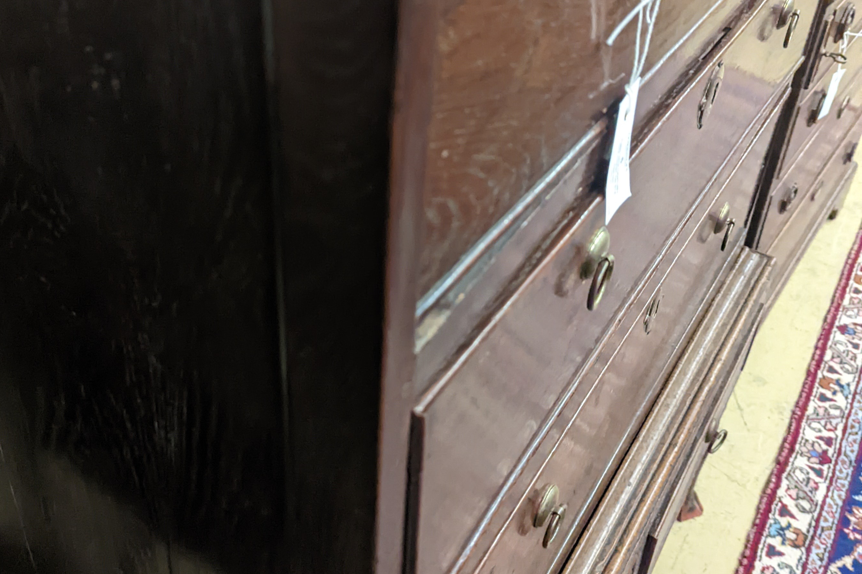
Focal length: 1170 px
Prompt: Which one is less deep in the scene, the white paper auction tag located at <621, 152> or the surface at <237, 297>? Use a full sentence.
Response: Of the two, the white paper auction tag located at <621, 152> and the surface at <237, 297>, the one nearest the camera is the surface at <237, 297>.

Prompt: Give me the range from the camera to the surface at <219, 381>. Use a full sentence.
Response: The distance between the lens and the surface at <219, 381> is 54.6 cm.

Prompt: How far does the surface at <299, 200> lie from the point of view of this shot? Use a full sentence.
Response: Measured from the camera, the surface at <299, 200> is 45.9 cm away.

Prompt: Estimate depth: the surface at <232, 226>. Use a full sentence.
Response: From the lens, the surface at <232, 226> is about 49.7 cm away.

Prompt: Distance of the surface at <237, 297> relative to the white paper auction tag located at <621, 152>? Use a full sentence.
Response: As the crow flies, the white paper auction tag located at <621, 152> to the surface at <237, 297> is 23.5 cm.

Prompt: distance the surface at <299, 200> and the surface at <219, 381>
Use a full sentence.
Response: The direct distance between the surface at <299, 200> and the surface at <219, 381> works out to 12.9 cm.

